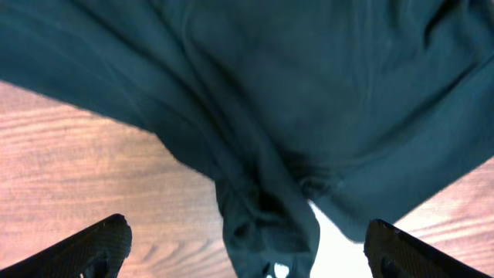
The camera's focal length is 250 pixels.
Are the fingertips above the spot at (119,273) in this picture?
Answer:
yes
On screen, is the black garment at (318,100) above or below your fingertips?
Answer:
above
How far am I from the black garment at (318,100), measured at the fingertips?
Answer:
0.149 m
